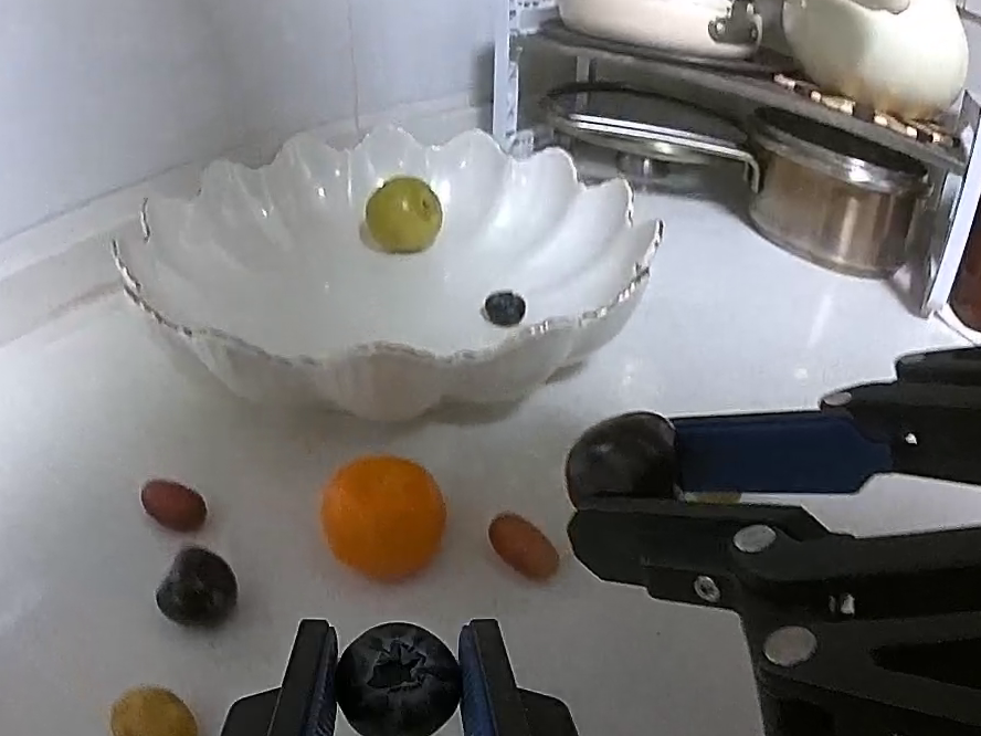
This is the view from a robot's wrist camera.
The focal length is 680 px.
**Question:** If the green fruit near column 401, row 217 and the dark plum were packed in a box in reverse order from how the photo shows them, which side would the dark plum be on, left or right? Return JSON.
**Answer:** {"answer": "left"}

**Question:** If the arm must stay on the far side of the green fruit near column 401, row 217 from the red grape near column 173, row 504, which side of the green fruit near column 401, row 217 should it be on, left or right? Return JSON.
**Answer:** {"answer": "right"}

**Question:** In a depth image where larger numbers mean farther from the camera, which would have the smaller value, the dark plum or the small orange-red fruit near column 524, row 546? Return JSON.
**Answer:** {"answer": "the dark plum"}

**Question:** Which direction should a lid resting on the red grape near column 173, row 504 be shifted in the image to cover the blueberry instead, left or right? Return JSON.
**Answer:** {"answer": "right"}

